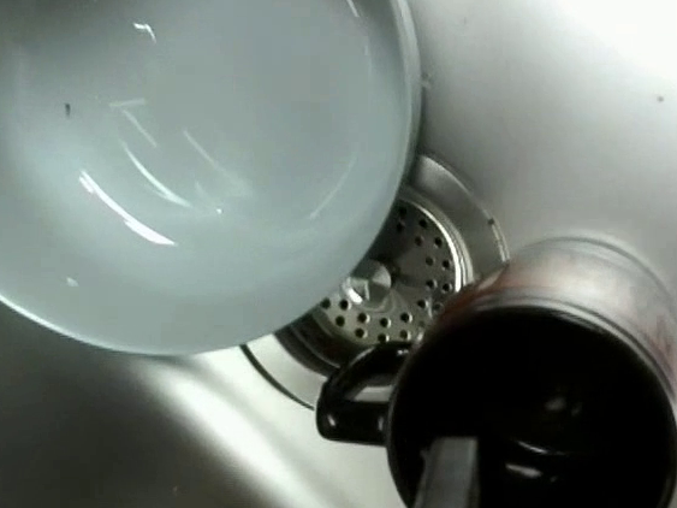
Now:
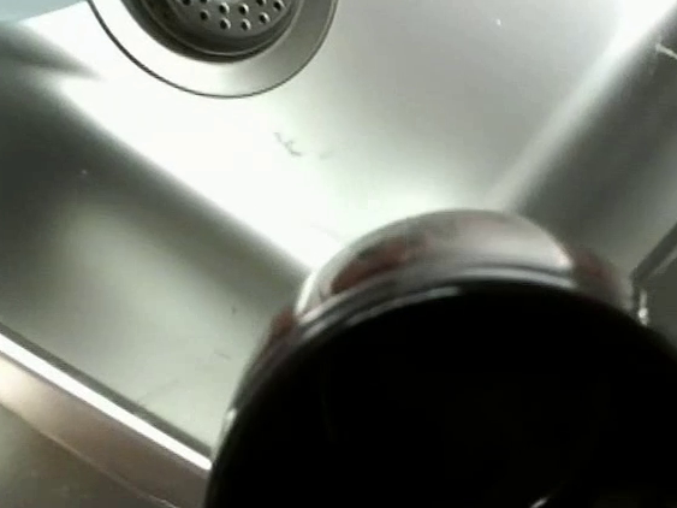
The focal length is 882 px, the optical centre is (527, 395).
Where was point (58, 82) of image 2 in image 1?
[176, 382]
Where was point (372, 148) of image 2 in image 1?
hidden
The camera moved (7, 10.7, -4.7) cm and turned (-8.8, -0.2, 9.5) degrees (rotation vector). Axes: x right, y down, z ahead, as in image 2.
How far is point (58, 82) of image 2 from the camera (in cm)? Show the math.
Match in image 1: (176, 382)
Lens distortion: small
Corrected for the turn = (176, 382) rotated by (8.8, 0.2, -9.5) degrees = (168, 305)
Shift in y = 305 - 82 = 223 px
Pixels from centre = 305 - 395 = -90 px
Depth = (focal length × move down - pixels from centre × move ahead) / shift = (882 × 10.7 - (-90) × (-4.7)) / 223 = (9437.4 - 423) / 223 = 9014.4 / 223 = 40.4 cm
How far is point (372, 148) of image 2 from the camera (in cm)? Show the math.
Match in image 1: hidden, so can't triangulate
Estimated depth ≈ 41.7 cm
